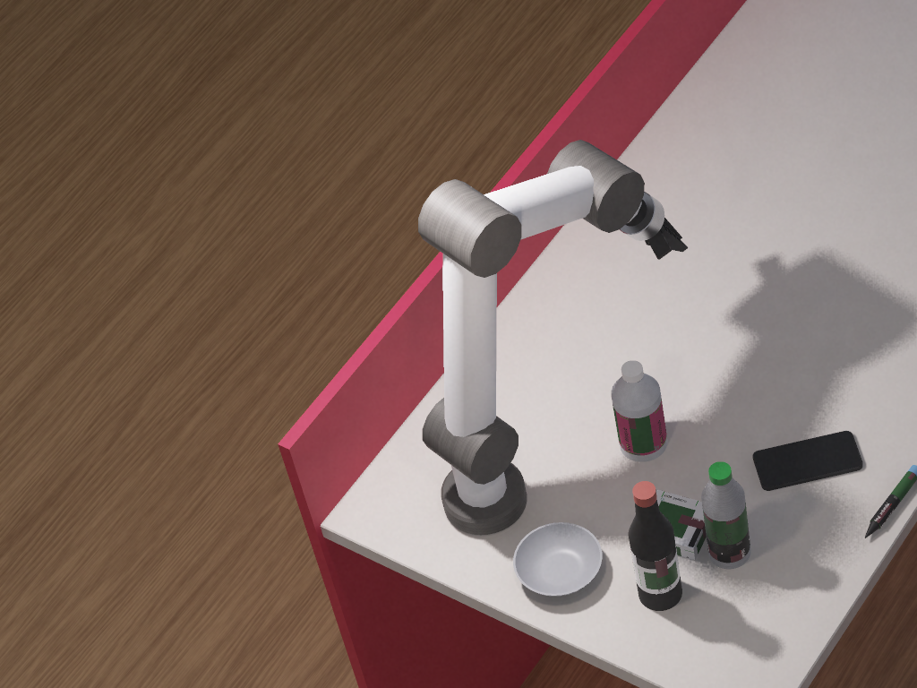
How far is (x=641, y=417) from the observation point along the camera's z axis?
3472mm

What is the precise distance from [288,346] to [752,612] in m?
1.80

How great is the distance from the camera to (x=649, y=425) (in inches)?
137.38

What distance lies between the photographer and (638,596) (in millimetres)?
3390

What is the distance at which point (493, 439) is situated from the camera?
11.097 ft

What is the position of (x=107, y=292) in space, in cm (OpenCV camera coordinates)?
(-72.3, -10.6, 513.1)

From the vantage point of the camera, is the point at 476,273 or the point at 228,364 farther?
the point at 228,364

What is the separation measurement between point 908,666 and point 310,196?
168.3 cm

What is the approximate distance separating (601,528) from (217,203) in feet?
6.51

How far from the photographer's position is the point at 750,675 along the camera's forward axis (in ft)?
10.79

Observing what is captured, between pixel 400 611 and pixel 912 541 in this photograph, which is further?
pixel 912 541

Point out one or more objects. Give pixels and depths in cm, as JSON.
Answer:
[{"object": "phone", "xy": [807, 460], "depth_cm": 349.4}, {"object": "marker", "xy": [893, 501], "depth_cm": 341.6}]

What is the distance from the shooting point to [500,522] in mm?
3487

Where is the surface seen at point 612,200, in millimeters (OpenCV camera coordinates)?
(204, -191, 3315)

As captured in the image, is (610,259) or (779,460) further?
(610,259)

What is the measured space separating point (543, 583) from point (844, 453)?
46.4 cm

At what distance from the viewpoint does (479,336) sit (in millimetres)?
3268

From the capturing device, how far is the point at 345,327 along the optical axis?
16.294 feet
